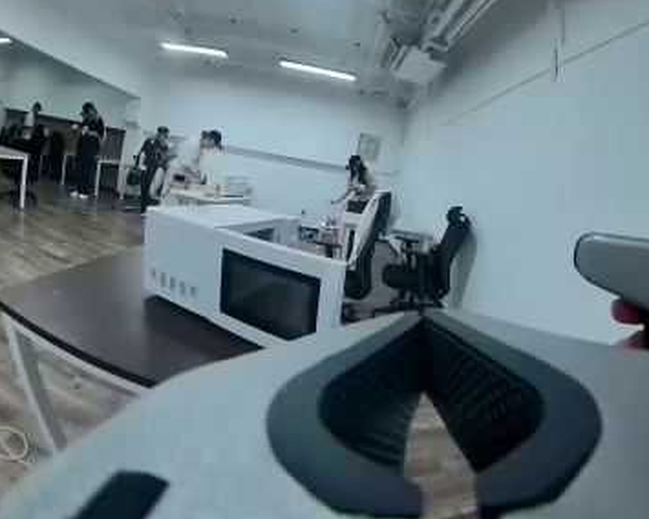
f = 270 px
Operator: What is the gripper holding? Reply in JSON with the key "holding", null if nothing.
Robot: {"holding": null}
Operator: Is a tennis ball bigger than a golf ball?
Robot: Yes, a tennis ball is bigger than a golf ball.
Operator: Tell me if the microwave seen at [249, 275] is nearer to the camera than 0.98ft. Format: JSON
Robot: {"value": false}
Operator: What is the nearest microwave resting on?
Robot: A dark-topped table
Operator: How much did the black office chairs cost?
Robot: Can't tell from the photo.
